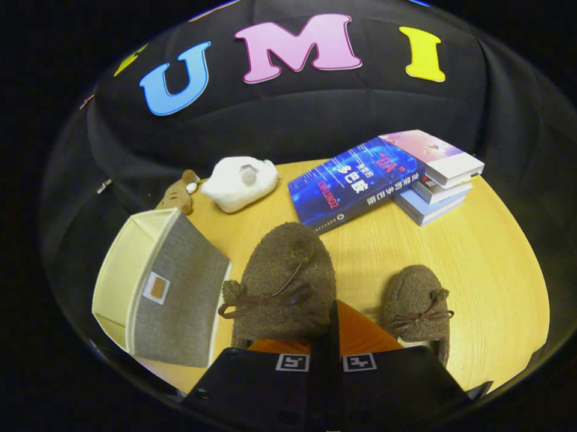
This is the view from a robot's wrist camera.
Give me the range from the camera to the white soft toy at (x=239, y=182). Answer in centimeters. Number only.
43.9

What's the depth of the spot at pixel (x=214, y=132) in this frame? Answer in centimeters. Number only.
61.7

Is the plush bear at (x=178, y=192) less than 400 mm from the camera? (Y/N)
N

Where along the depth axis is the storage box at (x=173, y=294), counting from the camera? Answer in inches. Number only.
8.7

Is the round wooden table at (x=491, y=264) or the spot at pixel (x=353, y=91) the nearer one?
round wooden table at (x=491, y=264)

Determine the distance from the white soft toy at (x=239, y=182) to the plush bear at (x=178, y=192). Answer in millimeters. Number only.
295

